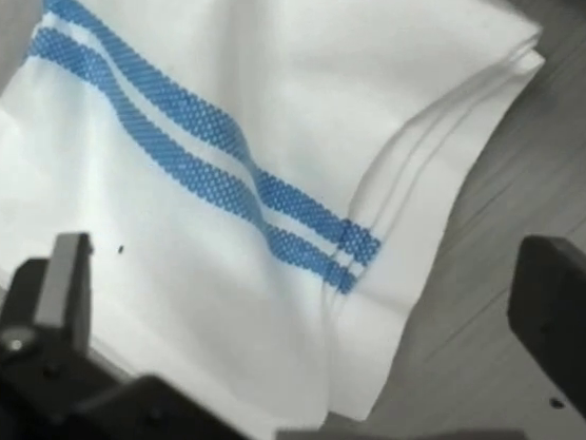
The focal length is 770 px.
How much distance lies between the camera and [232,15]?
0.736ft

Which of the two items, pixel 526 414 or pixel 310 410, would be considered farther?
pixel 526 414

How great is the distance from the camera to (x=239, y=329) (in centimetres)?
24.9

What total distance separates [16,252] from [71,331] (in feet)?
0.477

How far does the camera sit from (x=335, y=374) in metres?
0.263

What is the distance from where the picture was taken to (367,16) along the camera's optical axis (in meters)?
0.227

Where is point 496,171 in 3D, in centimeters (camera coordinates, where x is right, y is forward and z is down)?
(6.5, 26.8, -1.6)

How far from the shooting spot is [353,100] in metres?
0.237

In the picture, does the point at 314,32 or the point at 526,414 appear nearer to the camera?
the point at 314,32

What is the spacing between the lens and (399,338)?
26.2cm

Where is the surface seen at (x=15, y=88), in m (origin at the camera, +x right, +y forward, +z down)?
(-0.091, 0.242, -0.043)

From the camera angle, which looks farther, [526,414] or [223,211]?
[526,414]

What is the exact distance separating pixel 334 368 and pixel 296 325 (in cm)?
2.2

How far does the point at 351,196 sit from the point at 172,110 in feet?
0.198

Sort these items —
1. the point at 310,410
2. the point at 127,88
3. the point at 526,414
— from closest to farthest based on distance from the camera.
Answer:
the point at 127,88 → the point at 310,410 → the point at 526,414

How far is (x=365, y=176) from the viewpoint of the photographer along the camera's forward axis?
0.245 metres

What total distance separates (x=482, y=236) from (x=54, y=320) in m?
0.186

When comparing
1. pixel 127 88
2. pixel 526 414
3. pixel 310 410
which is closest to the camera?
pixel 127 88

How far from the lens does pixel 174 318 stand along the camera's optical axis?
0.819 ft

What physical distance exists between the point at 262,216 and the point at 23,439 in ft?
0.460

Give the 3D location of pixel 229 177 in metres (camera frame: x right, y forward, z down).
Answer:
(-0.019, 0.233, -0.013)

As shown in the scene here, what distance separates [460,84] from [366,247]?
57 mm

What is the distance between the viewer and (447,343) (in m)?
0.287
